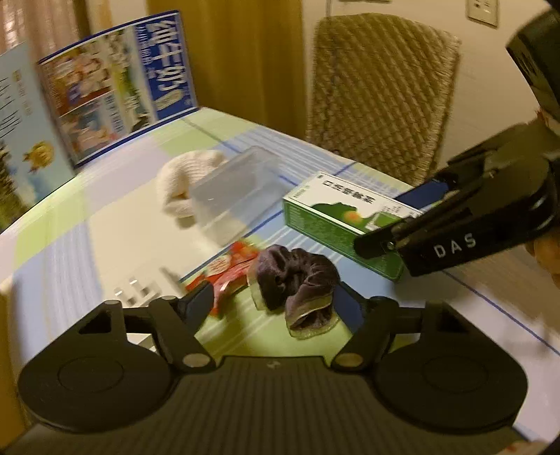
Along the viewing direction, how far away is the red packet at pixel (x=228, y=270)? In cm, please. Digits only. 18.6
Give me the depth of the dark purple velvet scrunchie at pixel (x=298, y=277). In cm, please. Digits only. 16.0
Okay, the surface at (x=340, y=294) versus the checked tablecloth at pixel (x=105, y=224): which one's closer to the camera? surface at (x=340, y=294)
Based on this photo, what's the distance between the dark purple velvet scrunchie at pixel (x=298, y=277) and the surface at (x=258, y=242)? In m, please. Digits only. 0.072
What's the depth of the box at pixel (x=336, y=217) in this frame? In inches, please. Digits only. 7.7
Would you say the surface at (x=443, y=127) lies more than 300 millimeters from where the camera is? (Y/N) Y.
